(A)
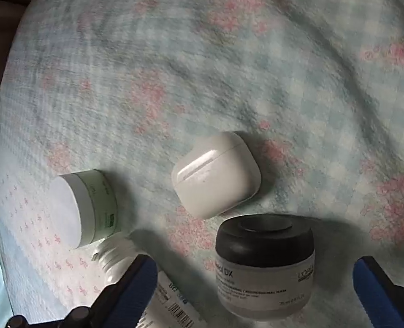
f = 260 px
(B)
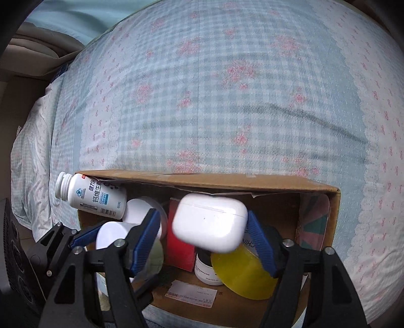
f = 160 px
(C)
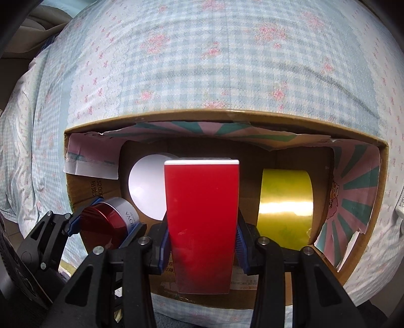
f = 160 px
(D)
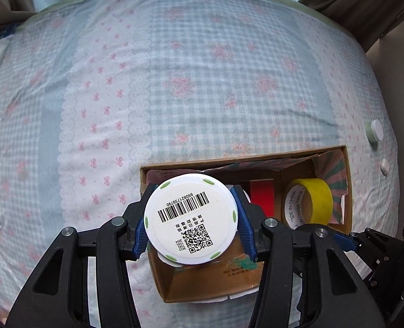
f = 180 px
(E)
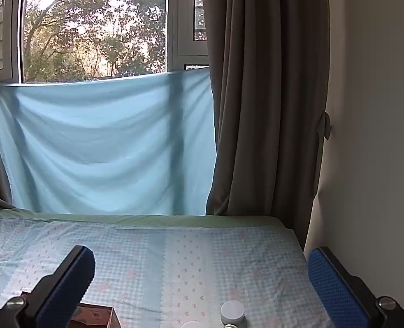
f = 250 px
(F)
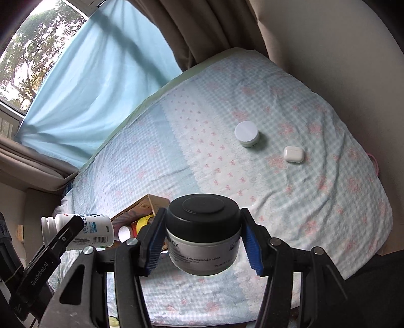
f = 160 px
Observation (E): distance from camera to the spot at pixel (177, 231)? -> 101.3 centimeters
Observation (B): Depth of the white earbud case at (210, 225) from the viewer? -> 9.9 centimeters
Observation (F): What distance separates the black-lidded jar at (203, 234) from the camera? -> 8.2 centimeters
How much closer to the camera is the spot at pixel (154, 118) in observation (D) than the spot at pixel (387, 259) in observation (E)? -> 27.8 centimeters
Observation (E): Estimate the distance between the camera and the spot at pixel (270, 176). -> 108.3 centimeters
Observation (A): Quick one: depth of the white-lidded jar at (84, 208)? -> 20.3 centimeters
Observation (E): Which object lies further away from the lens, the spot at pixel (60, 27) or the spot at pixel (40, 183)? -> the spot at pixel (40, 183)
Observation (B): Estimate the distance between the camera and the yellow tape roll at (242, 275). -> 11.1 centimeters
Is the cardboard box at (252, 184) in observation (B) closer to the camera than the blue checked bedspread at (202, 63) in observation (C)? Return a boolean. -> true
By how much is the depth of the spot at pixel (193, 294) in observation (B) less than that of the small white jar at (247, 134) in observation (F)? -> 25.3 centimeters
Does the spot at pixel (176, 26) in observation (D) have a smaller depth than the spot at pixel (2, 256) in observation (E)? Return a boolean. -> true
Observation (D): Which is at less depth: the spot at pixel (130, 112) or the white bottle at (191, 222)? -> the white bottle at (191, 222)
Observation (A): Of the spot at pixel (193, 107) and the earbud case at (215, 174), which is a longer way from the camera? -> the spot at pixel (193, 107)
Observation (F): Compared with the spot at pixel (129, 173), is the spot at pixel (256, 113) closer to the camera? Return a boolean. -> true
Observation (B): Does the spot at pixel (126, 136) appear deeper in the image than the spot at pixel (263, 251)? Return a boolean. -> true
